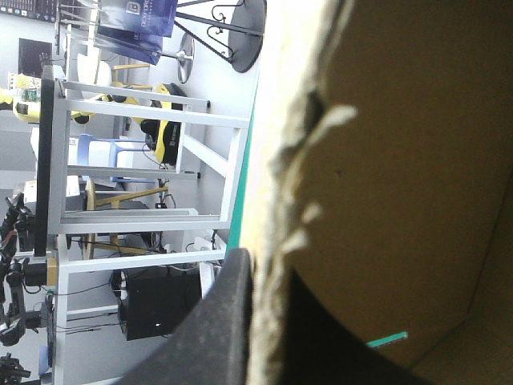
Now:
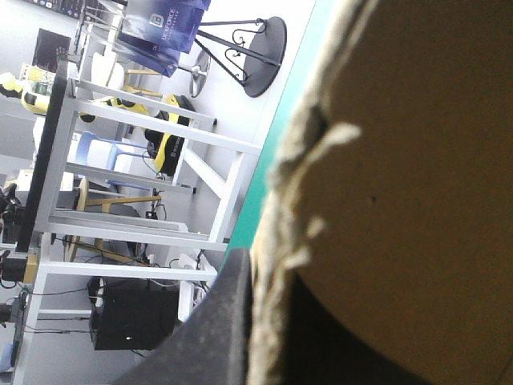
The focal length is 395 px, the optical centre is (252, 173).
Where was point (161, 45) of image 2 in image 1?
[142, 33]
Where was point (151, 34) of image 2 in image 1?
[130, 23]
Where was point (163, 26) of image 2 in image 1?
[141, 12]
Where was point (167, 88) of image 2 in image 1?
[156, 78]
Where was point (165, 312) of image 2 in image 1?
[189, 295]
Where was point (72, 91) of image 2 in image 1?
[61, 91]
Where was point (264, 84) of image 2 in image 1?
[251, 57]
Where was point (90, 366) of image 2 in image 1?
[126, 357]
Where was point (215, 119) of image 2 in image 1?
[208, 101]
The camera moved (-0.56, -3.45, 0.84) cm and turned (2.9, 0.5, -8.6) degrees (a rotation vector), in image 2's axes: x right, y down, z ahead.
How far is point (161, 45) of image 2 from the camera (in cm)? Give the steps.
Same point in image 1: (142, 33)
Lens distortion: small
With the camera's turn undone = (142, 33) rotated by (-2.9, -0.5, 8.6) degrees = (161, 40)
Disparity in y = 40 - 45 = -5 px, too small to triangulate
Depth by eye ≈ 242.7 cm
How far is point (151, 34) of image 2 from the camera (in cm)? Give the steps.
Same point in image 1: (130, 23)
Lens distortion: small
With the camera's turn undone = (130, 23) rotated by (-2.9, -0.5, 8.6) degrees = (151, 29)
Disparity in y = 29 - 34 = -5 px, too small to triangulate
Depth by eye ≈ 235.3 cm
